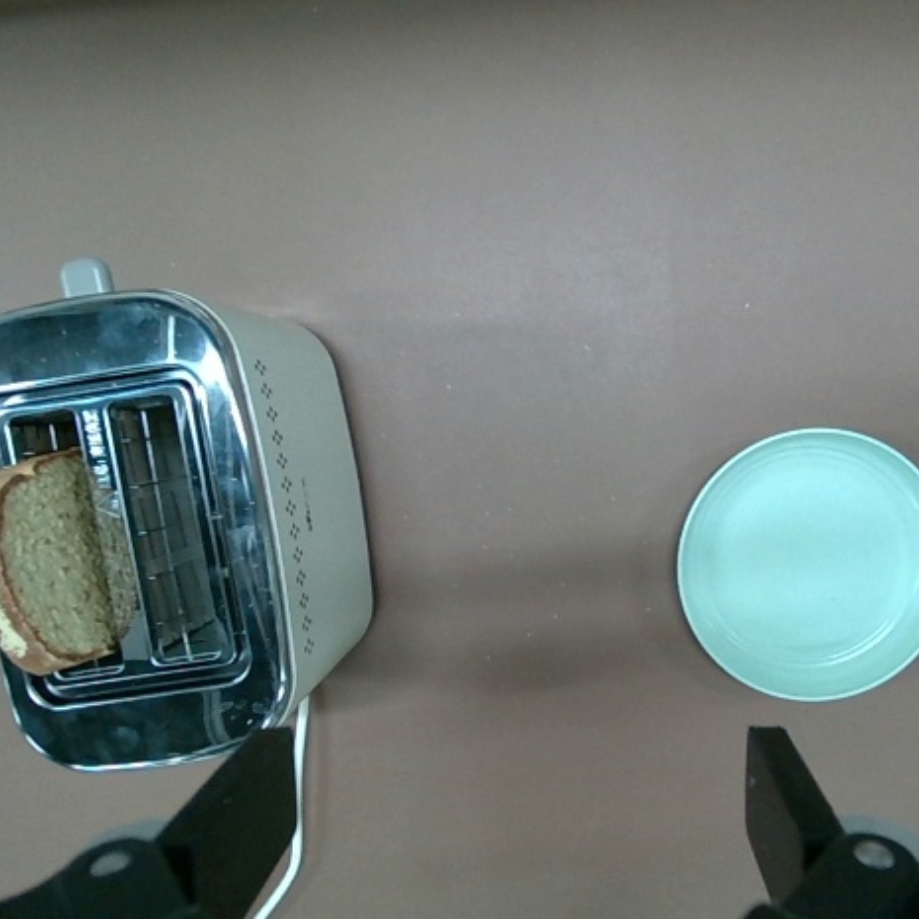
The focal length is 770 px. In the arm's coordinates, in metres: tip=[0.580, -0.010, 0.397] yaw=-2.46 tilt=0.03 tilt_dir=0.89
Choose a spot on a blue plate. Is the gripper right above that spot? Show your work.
Blue plate: at (817, 552)
Going straight down, the gripper lands at: (574, 484)
Offset right in the picture ~ 0.178 m
Offset up in the picture ~ -0.053 m
Picture right, in the arm's axes = (cos(yaw), sin(yaw)) = (cos(-2.46), sin(-2.46)) = (-0.777, -0.630)
Picture up, in the arm's axes = (-sin(yaw), cos(yaw)) = (0.630, -0.777)
Move = offset right * picture right + offset up * picture up = 0.178 * (-0.777, -0.630) + (-0.053) * (0.630, -0.777) = (-0.172, -0.071) m
Goal = tip + move = (0.580, -0.010) + (-0.172, -0.071) = (0.408, -0.081) m
Distance to move = sqrt((-0.172)**2 + (-0.071)**2) = 0.186 m
Lined up (within 0.02 m)? 0.186 >= 0.02, so no
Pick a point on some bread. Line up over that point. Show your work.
Bread: at (44, 558)
Going straight down, the gripper lands at: (574, 484)
Offset right in the picture ~ -0.251 m
Offset up in the picture ~ -0.003 m
Picture right, in the arm's axes = (cos(yaw), sin(yaw)) = (cos(-2.46), sin(-2.46)) = (-0.777, -0.630)
Picture up, in the arm's axes = (-sin(yaw), cos(yaw)) = (0.630, -0.777)
Move = offset right * picture right + offset up * picture up = -0.251 * (-0.777, -0.630) + (-0.003) * (0.630, -0.777) = (0.193, 0.160) m
Goal = tip + move = (0.580, -0.010) + (0.193, 0.160) = (0.773, 0.150) m
Distance to move = sqrt(0.193**2 + 0.160**2) = 0.251 m
Lined up to begin with (within 0.02 m)? 0.251 >= 0.02, so no
